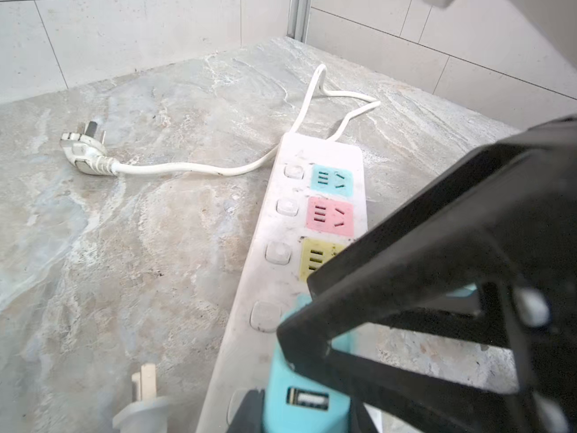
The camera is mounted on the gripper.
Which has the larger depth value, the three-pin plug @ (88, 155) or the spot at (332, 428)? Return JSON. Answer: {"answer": "three-pin plug @ (88, 155)"}
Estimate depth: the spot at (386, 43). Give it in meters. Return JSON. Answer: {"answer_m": 0.571}
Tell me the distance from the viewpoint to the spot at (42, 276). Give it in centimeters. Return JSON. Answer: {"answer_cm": 18.6}
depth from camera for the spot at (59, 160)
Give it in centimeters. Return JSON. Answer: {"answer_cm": 26.3}
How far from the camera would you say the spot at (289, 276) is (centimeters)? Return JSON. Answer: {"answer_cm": 17.1}
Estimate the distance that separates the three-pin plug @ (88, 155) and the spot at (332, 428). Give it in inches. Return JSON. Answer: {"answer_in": 10.1}
